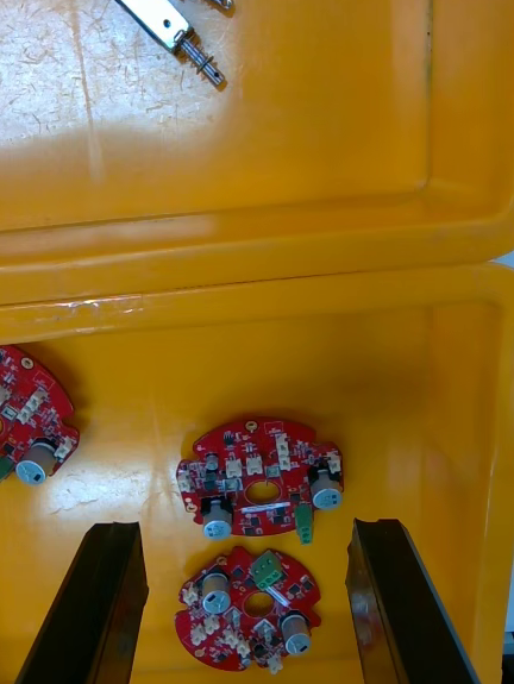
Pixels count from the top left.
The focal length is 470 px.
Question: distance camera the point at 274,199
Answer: 8.6 inches

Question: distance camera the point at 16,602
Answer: 12.1 inches

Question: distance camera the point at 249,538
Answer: 11.5 inches

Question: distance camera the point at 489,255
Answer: 6.5 inches

